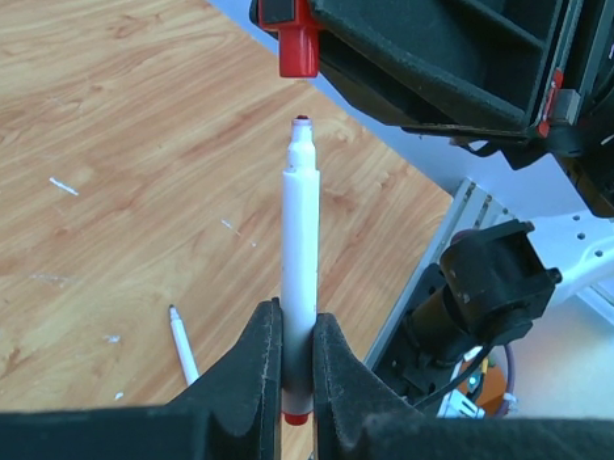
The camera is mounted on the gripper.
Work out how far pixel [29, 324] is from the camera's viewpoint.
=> 34.7 cm
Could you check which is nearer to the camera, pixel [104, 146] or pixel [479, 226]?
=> pixel [104, 146]
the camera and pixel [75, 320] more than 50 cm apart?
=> no
